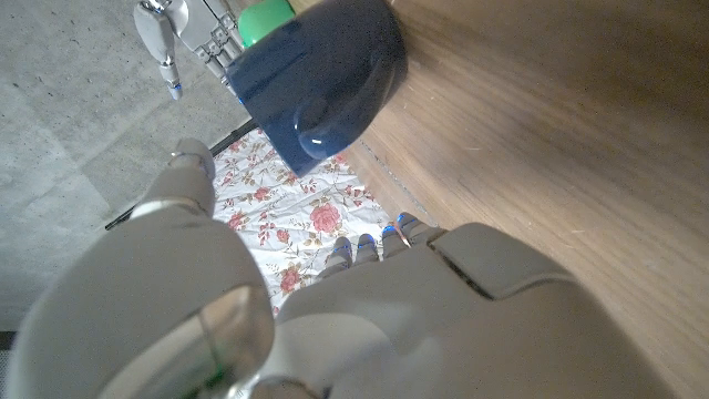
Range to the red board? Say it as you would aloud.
No red board in view
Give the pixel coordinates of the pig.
Not found
Locate the mug with one point.
(321, 77)
